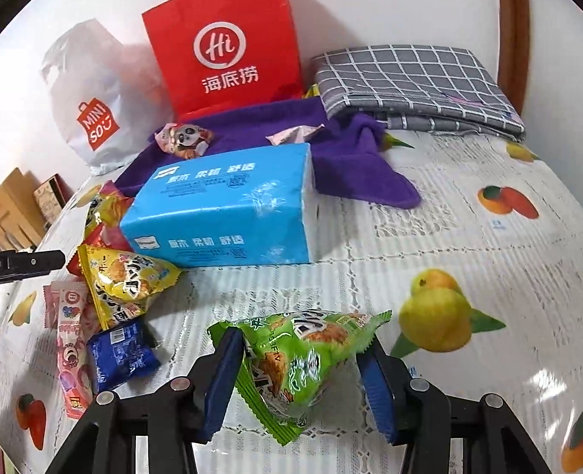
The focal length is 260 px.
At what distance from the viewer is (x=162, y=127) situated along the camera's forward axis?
1.339 feet

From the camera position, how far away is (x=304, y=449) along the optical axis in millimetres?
105

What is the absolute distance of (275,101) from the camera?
39.7 cm

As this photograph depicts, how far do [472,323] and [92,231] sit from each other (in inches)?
12.18

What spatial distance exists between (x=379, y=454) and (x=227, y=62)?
0.487 metres

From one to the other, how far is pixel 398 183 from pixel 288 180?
0.110 meters

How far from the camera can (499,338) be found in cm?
12.2

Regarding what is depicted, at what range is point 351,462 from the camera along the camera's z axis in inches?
3.77

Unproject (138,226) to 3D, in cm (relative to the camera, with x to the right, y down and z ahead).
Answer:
(-12.1, -1.1, 18.5)

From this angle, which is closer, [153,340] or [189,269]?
[153,340]

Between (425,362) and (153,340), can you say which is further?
(153,340)

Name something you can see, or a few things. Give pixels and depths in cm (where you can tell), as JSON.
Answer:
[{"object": "blue tissue pack", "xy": [226, 214], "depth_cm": 17.0}, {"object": "glossy fruit-printed plastic cloth", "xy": [552, 386]}]

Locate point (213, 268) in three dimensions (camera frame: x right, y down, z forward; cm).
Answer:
(-6.3, 2.5, 20.6)

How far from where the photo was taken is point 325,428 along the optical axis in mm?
111

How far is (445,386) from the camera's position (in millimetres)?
113

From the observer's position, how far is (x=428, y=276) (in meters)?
0.168

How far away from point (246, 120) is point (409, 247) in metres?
0.332

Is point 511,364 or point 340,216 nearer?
point 511,364
